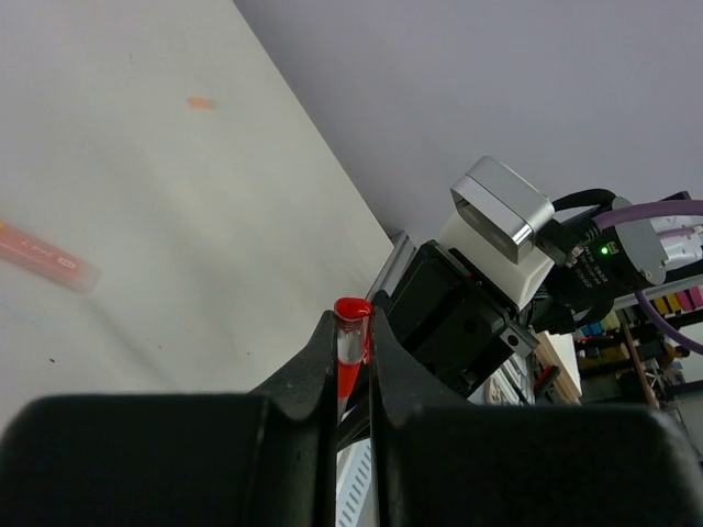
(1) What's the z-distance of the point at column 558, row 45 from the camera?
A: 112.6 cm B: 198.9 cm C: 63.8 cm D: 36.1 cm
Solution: C: 63.8 cm
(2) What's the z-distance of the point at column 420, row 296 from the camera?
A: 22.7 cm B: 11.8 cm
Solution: A: 22.7 cm
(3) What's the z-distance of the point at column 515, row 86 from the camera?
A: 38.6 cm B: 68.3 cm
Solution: B: 68.3 cm
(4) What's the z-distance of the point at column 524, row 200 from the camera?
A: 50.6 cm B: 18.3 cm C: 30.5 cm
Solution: B: 18.3 cm
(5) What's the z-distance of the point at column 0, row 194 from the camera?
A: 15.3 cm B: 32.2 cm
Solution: B: 32.2 cm
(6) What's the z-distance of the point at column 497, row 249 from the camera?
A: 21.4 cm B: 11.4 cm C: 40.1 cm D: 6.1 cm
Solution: A: 21.4 cm
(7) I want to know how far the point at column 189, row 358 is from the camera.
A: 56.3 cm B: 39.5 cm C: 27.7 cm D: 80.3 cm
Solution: B: 39.5 cm
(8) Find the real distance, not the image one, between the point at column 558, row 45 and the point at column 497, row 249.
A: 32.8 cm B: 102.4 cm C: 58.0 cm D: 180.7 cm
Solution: C: 58.0 cm
